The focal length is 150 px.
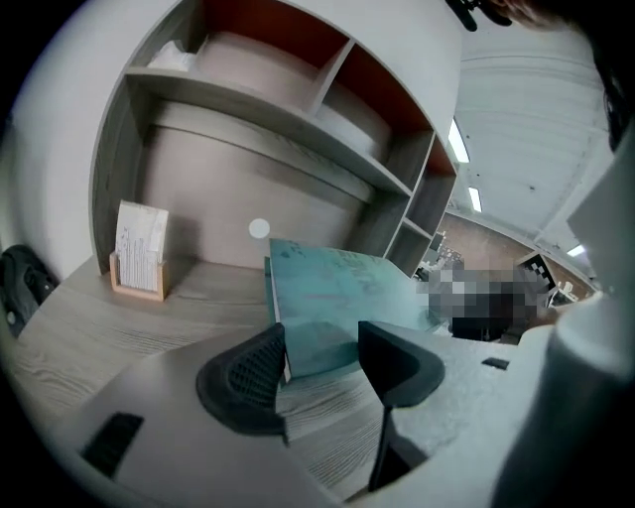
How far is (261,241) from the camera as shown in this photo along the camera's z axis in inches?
14.27

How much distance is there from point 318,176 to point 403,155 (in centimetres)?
27.1

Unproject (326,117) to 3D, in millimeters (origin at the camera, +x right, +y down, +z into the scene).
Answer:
(18, -327, 289)

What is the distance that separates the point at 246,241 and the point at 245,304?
0.157 meters

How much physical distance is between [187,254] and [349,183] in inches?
17.73

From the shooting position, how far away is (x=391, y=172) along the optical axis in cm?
39.6

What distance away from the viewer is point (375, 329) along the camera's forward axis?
7.8cm

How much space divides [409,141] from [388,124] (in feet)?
0.281

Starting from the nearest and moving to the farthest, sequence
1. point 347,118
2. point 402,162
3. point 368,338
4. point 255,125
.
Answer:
point 368,338 < point 255,125 < point 347,118 < point 402,162

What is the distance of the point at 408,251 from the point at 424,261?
2.196m

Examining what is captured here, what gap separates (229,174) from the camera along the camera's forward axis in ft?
0.869

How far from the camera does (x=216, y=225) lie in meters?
0.298

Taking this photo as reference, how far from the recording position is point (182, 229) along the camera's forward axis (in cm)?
26.3

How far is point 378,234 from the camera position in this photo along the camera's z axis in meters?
0.411

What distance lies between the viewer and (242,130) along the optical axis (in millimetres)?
225

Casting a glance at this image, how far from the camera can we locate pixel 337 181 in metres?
0.362

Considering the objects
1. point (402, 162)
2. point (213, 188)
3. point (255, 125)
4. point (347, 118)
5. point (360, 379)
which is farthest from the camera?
point (402, 162)

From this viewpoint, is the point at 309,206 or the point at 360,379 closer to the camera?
the point at 360,379

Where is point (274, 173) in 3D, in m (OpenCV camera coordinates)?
(-0.101, -0.177, 0.304)

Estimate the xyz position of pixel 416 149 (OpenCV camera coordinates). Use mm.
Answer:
(270, -289, 326)

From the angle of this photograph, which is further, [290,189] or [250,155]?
[290,189]

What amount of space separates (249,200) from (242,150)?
11.0 centimetres

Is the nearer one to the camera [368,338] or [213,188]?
[368,338]
